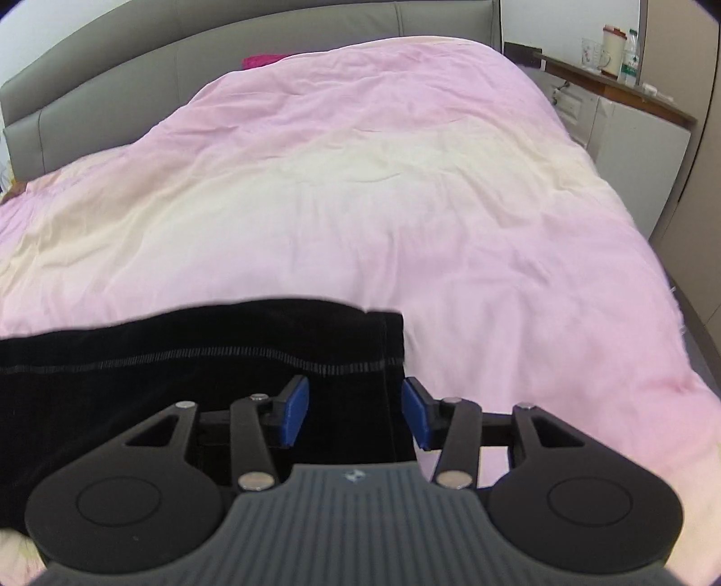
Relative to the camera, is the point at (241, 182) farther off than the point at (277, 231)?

Yep

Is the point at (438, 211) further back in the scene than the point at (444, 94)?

Nope

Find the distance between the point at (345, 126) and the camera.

Relative to the camera, the point at (345, 126) sits at a depth of 17.8 inches.

